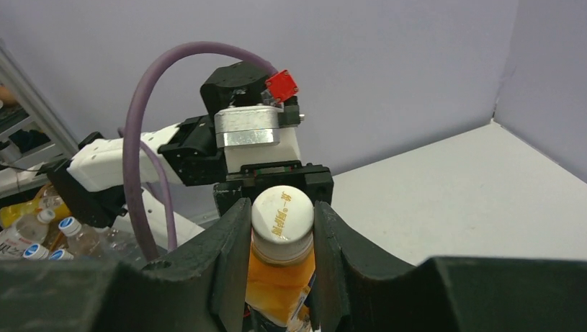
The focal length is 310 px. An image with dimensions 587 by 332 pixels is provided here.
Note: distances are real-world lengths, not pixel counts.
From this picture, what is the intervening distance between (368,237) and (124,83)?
60.0 cm

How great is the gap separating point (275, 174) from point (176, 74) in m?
0.47

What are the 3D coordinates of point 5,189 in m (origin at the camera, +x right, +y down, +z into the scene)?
(-0.991, 0.079, 1.046)

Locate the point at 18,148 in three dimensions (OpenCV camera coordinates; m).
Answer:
(-0.639, -0.040, 0.707)

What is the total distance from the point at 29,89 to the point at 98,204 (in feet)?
0.96

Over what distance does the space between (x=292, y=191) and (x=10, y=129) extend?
0.81 m

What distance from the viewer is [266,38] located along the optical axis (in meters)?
0.61

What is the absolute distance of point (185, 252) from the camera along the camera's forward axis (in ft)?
0.28

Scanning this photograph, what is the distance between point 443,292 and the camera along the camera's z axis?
3.5 centimetres

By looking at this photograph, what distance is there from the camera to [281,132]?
0.23m

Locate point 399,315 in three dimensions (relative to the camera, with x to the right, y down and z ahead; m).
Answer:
(0.016, 0.023, 0.047)

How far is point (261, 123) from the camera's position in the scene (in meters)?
0.21

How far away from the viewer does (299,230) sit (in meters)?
0.13

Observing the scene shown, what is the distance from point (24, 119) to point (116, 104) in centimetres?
22.6

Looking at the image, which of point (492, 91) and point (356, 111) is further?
point (492, 91)

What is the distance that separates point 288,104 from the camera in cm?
22.1

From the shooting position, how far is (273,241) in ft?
0.43

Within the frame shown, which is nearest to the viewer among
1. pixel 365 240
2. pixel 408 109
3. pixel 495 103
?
pixel 365 240

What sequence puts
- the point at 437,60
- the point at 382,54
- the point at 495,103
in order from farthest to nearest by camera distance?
the point at 495,103 → the point at 437,60 → the point at 382,54

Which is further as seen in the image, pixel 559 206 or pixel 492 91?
pixel 492 91

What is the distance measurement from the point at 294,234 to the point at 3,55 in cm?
66.2

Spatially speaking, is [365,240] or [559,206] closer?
[365,240]

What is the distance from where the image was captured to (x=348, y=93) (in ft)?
2.42
